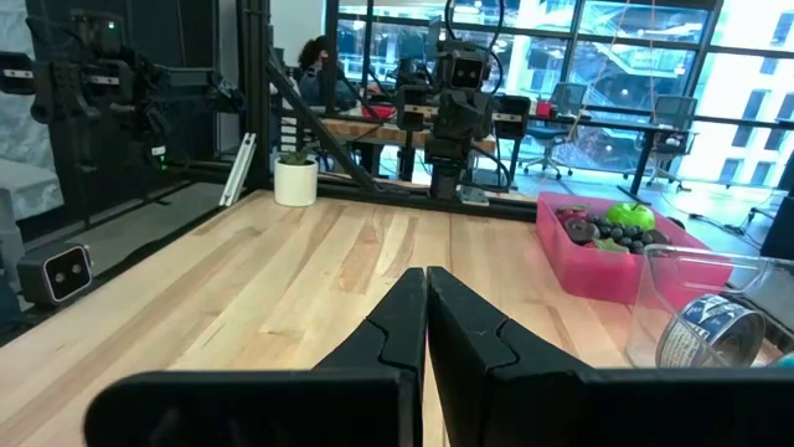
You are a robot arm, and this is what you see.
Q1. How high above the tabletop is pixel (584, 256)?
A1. It's 5.6 cm up.

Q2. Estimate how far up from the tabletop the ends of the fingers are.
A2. The drop is 18.8 cm.

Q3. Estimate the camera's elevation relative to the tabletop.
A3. The camera is at 24.3 cm.

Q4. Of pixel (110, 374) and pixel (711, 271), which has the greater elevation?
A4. Pixel (711, 271) is higher.

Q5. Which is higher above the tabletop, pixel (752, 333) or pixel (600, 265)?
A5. Pixel (752, 333) is higher.

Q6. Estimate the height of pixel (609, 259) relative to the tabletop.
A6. Its height is 5.7 cm.

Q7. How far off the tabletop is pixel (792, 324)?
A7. Its height is 2.0 cm.

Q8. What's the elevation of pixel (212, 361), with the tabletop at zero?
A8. It's 0.0 cm up.

